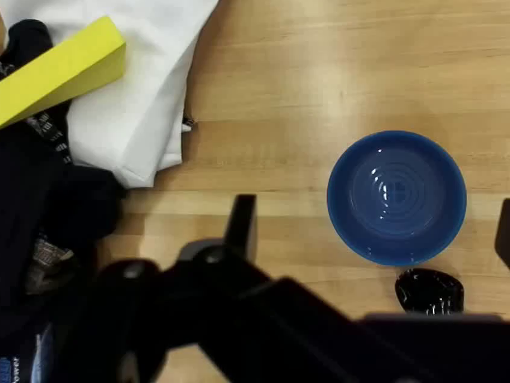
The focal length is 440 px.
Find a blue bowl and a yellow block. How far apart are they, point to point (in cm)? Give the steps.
Blue bowl: at (396, 197), depth ≈ 43.0 cm
Yellow block: at (83, 64), depth ≈ 44.8 cm
Gap across the image ≈ 34.0 cm
Depth gap = 44.8 - 43.0 = 1.8 cm
Total distance = √(gap across the image² + depth gap²) = √(34.0² + 1.8²) = 34.0 cm
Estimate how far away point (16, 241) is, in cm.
46.0
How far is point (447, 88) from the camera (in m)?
0.432
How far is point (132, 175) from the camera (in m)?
0.483
